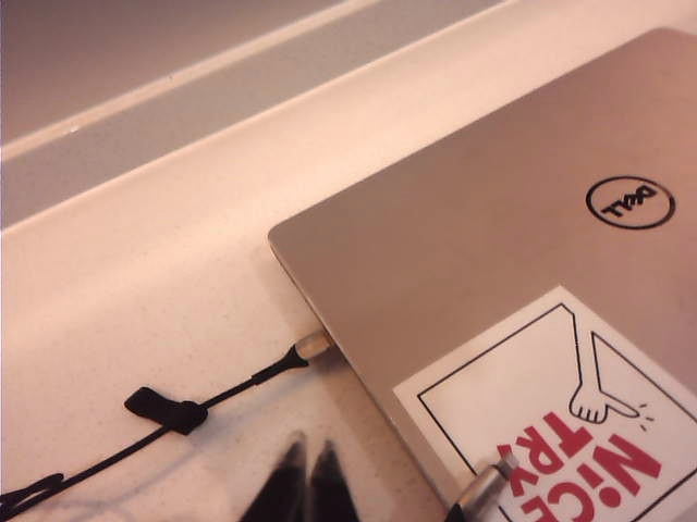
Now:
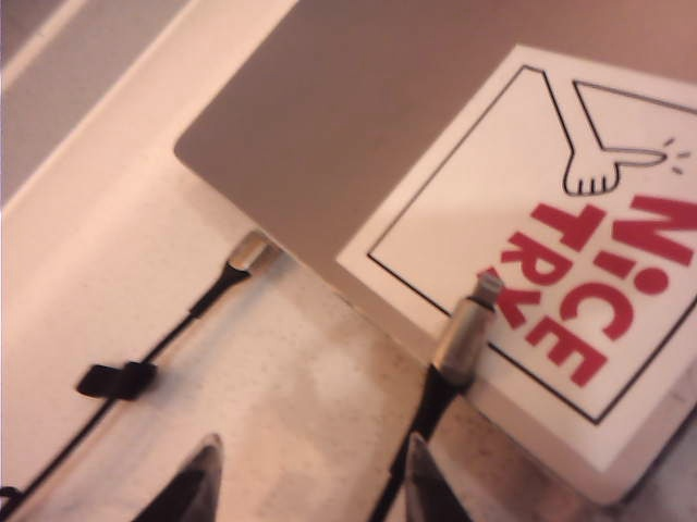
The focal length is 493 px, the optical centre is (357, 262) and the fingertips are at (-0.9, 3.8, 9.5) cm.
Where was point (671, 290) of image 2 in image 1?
[620, 509]
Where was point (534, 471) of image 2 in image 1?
out of view
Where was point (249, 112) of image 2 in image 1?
[343, 231]
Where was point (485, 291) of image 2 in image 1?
[507, 466]
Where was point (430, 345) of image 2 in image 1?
[453, 486]
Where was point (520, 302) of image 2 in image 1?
[523, 479]
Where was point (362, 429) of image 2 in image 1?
out of view
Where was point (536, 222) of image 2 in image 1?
[545, 424]
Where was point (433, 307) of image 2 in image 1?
[460, 457]
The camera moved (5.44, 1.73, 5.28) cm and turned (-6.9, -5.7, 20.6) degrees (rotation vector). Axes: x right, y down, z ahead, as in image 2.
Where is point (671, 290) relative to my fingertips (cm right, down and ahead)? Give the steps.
Same point in image 1: (620, 509)
Lens distortion: small
With the camera's turn undone = (620, 509) rotated by (6.9, 5.7, -20.6) degrees = (737, 336)
Parallax in x = 737 - 671 = 66 px
Pixels from centre = 737 - 357 = 380 px
Depth = (focal length * move right - pixels from centre * move ahead) / parallax = (493 * 5.44 - 380 * 5.28) / 66 = (2681.92 - 2006.4) / 66 = 675.52 / 66 = 10.2 cm
Right of the camera = (x - centre x) * depth / focal length = (671 - 357) * 10.2 / 493 = 6.5 cm
Down from the camera = (y - centre y) * depth / focal length = (290 - 262) * 10.2 / 493 = 0.6 cm
Offset = (right, down, depth) - fingertips = (6.5, 0.6, 10.2) - (-0.9, 3.8, 9.5) = (7.4, -3.2, 0.7) cm
Would the fingertips close on that exact spot? no
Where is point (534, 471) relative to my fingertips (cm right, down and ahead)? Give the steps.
Same point in image 1: out of view, so can't triangulate
Depth by eye ≈ 12.1 cm
Right of the camera = (x - centre x) * depth / focal length = (534 - 357) * 12.1 / 493 = 4.3 cm
Down from the camera = (y - centre y) * depth / focal length = (471 - 262) * 12.1 / 493 = 5.1 cm
Offset = (right, down, depth) - fingertips = (4.3, 5.1, 12.1) - (-0.9, 3.8, 9.5) = (5.2, 1.3, 2.6) cm
Would the fingertips close on that exact spot? no
